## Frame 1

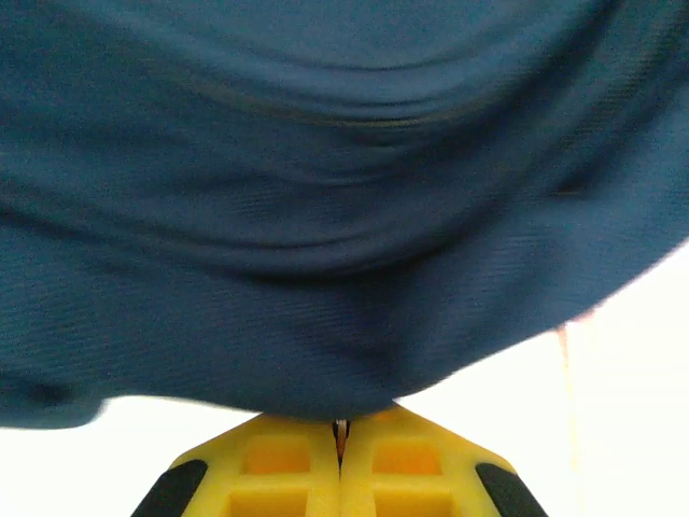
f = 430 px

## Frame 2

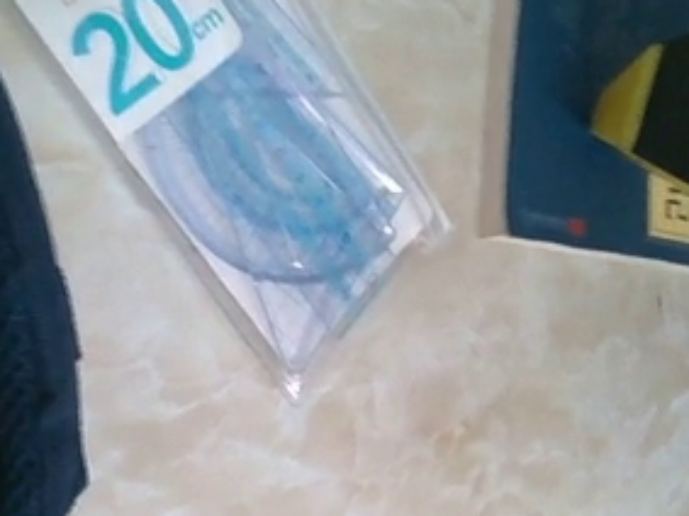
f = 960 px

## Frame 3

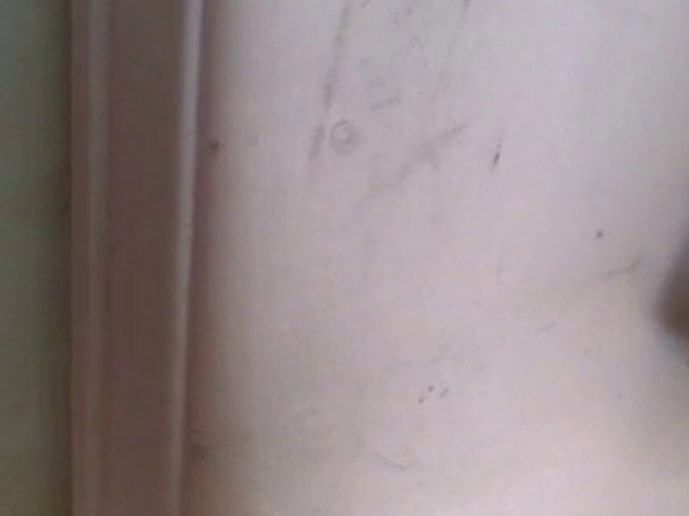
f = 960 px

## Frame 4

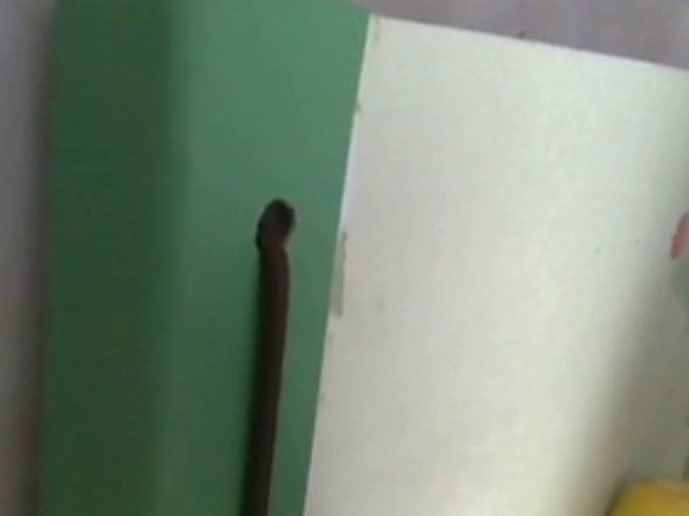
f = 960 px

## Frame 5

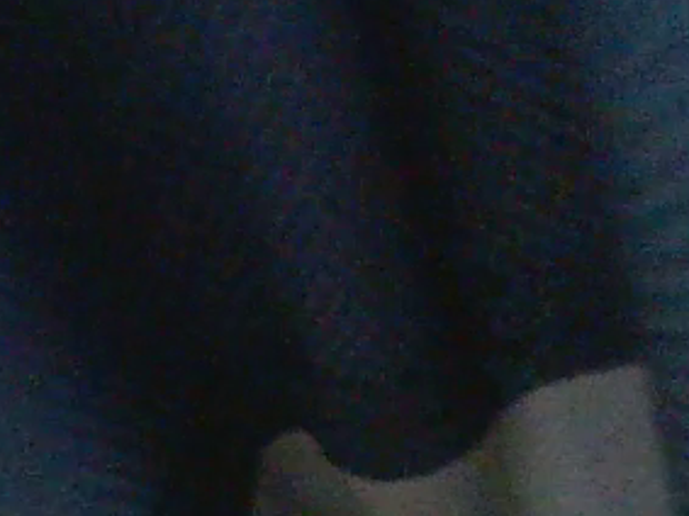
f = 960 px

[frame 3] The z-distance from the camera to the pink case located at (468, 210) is 0.093 m.
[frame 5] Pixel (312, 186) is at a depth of 0.054 m.
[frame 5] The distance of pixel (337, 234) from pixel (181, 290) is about 0.010 m.
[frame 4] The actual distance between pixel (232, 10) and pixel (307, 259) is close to 0.021 m.
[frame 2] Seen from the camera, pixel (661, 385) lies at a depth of 0.406 m.
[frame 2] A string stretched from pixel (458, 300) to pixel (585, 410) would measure 0.079 m.
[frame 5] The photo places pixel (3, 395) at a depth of 0.046 m.
